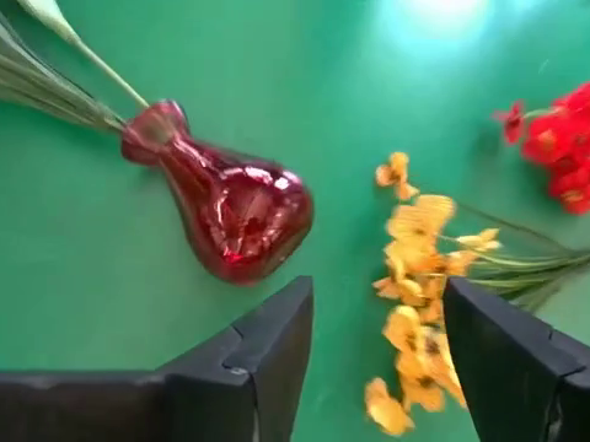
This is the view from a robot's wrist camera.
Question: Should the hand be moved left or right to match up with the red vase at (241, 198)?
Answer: left

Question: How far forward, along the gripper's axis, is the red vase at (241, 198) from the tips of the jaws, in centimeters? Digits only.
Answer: 10.7

